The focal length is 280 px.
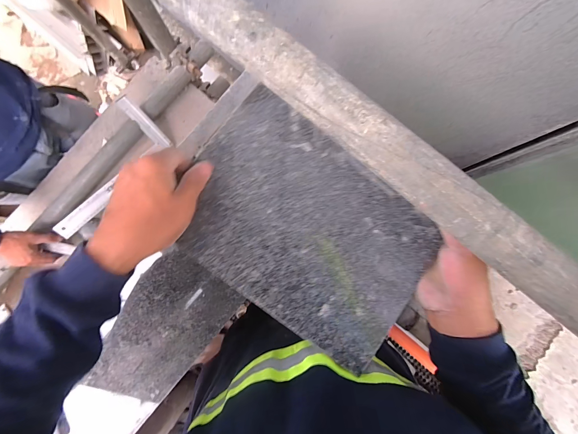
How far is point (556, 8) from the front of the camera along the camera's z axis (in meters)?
0.325

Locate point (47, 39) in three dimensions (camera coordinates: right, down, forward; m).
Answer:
(-1.406, -1.036, 1.624)

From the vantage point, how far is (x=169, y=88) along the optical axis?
743mm

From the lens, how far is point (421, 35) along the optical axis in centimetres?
46.6

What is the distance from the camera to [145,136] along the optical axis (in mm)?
784

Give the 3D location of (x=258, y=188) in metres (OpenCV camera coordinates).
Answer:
(-0.034, -0.031, 0.307)

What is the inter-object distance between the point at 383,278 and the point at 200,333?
0.236 metres

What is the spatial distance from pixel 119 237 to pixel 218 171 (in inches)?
4.78

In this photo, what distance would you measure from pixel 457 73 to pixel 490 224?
387mm

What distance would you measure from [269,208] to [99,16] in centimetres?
179.6

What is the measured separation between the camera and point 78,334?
0.217 m

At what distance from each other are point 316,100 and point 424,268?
0.707 ft

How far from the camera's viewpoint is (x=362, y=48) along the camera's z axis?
592 mm

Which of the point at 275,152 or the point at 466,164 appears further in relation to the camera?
the point at 466,164

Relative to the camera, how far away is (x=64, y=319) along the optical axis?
0.671 ft

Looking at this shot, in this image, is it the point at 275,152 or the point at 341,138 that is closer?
the point at 341,138

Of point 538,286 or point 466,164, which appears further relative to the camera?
point 466,164

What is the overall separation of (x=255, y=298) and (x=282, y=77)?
21.6 cm

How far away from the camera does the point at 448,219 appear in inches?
9.56

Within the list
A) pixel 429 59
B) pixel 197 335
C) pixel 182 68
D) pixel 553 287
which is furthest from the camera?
pixel 182 68

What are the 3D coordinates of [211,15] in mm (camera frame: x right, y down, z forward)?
(-69, -180, 248)

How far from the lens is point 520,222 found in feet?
0.758

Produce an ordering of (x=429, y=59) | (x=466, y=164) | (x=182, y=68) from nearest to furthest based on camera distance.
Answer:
(x=429, y=59)
(x=466, y=164)
(x=182, y=68)
